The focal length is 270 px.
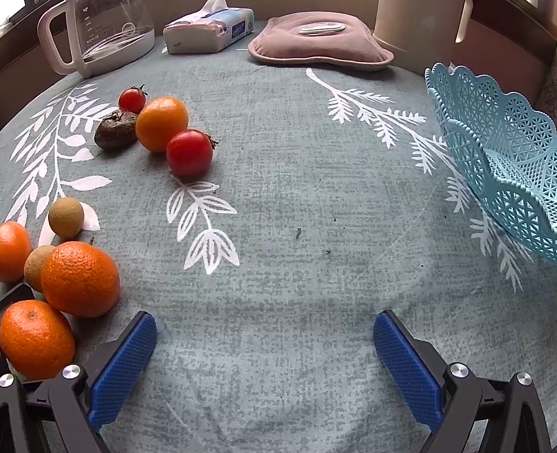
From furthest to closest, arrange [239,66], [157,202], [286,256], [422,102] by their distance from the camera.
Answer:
[239,66] → [422,102] → [157,202] → [286,256]

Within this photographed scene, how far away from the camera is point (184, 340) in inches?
4.05

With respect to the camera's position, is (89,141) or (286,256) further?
(89,141)

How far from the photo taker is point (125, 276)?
0.397 feet

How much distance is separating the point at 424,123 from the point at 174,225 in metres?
0.223

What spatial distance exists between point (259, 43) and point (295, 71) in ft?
0.252

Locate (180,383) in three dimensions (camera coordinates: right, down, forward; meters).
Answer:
(-0.039, 0.063, 0.090)

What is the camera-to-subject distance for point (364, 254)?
12.9cm

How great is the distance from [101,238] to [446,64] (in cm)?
45.0

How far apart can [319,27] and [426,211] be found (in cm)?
27.4

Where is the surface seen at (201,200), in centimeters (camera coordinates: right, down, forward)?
(-4.4, -1.5, 15.0)

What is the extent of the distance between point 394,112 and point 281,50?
146mm

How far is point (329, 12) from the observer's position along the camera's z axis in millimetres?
319

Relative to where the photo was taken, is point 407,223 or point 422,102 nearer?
point 407,223

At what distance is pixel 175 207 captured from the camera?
0.147 m

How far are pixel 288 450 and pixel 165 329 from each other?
74mm

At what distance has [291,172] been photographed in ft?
0.535

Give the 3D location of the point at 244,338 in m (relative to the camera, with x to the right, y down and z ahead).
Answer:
(-0.014, 0.047, 0.105)

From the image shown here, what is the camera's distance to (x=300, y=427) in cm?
8.1

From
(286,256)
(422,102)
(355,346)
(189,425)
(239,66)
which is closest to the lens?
(189,425)

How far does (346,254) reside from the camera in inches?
5.11

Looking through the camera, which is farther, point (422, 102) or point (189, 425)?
point (422, 102)

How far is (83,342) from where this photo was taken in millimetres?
95
